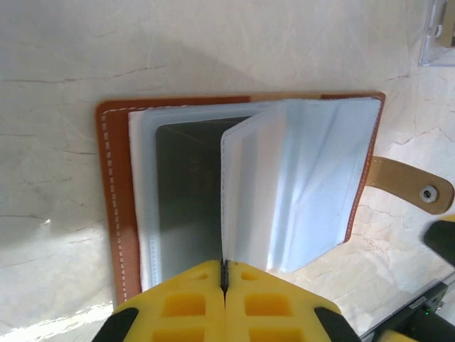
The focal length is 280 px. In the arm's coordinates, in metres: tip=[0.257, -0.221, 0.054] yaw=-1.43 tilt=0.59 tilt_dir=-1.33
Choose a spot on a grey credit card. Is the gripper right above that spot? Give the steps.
Grey credit card: pixel (186, 199)
Where the gripper would land: (181, 229)
Gap right in the picture: about 0.004 m
Gap up in the picture: about 0.014 m
Picture right, in the arm's axes = (cos(yaw), sin(yaw)) = (cos(-1.43), sin(-1.43)) = (0.140, -0.990)
Picture up, in the arm's axes = (-sin(yaw), cos(yaw)) = (0.990, 0.140)
Move = gap right * picture right + gap up * picture up = 0.004 * (0.140, -0.990) + 0.014 * (0.990, 0.140) = (0.014, -0.002) m
Target = tip + move = (0.257, -0.221) + (0.014, -0.002) = (0.271, -0.223) m
Length of the move = sqrt(0.014^2 + (-0.002)^2) = 0.014 m
Lined up (within 0.02 m)? 0.014 < 0.02, so yes
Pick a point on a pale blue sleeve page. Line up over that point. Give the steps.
Pale blue sleeve page: pixel (298, 185)
Where the gripper would land: (181, 229)
Gap right in the picture: about 0.067 m
Gap up in the picture: about 0.005 m
Picture right, in the arm's axes = (cos(yaw), sin(yaw)) = (cos(-1.43), sin(-1.43)) = (0.140, -0.990)
Picture up, in the arm's axes = (-sin(yaw), cos(yaw)) = (0.990, 0.140)
Move = gap right * picture right + gap up * picture up = 0.067 * (0.140, -0.990) + 0.005 * (0.990, 0.140) = (0.014, -0.066) m
Target = tip + move = (0.257, -0.221) + (0.014, -0.066) = (0.271, -0.287) m
Length of the move = sqrt(0.014^2 + (-0.066)^2) = 0.067 m
Lined up before moving (within 0.02 m)? 0.067 >= 0.02, so no
